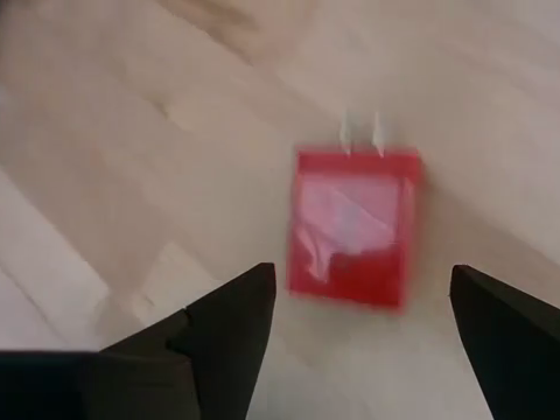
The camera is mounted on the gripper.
Q1. What's the along-axis gap between the gripper tips and the red plug adapter at (355, 225) (cm)? Just the number.
A1. 3.2

